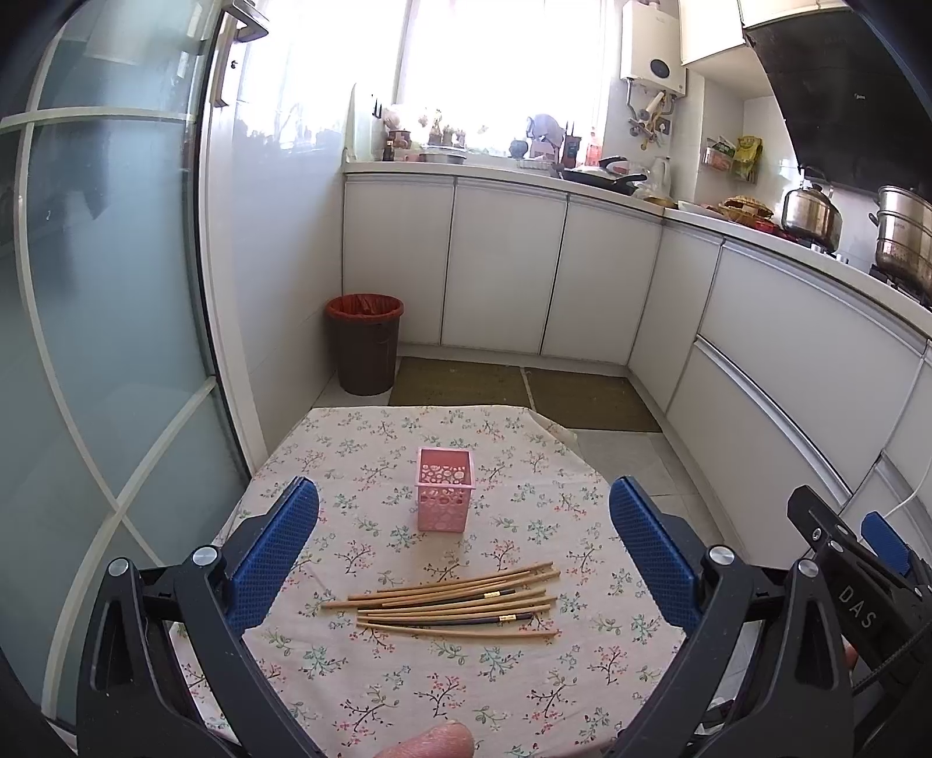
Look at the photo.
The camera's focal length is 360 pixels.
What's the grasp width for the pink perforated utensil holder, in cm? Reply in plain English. Just about 7.0 cm.
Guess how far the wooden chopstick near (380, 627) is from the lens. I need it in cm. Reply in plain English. The depth is 34.6 cm.
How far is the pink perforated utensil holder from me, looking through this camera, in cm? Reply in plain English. Approximately 51.3 cm.
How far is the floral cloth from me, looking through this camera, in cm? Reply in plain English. The camera is 49.6 cm from the floral cloth.
